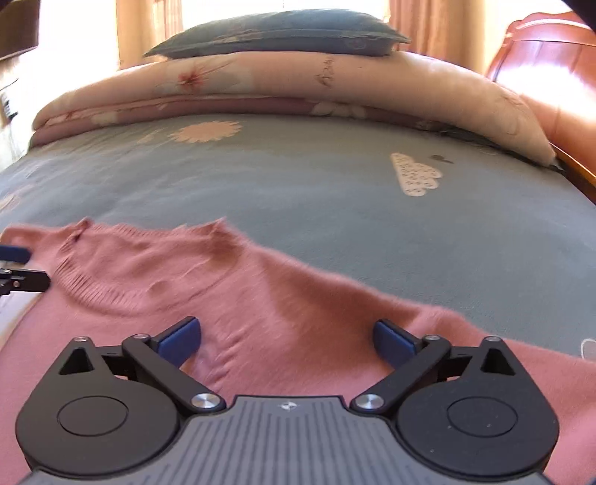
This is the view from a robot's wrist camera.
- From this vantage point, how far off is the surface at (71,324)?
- 0.145 meters
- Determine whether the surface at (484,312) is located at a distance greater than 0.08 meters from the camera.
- yep
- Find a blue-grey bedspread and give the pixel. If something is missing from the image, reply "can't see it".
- (335,194)
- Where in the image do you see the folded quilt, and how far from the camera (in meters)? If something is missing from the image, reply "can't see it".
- (335,82), 0.488 meters
